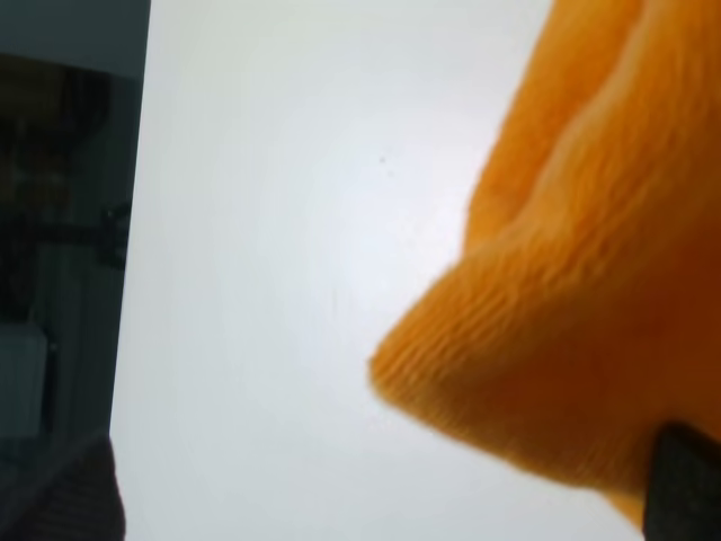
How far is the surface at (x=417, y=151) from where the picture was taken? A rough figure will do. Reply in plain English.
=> It's 27cm away.
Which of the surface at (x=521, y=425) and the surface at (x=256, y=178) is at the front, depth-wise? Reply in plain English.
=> Pretty sure it's the surface at (x=521, y=425).
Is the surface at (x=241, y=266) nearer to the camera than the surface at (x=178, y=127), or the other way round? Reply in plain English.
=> The surface at (x=241, y=266) sits closer.
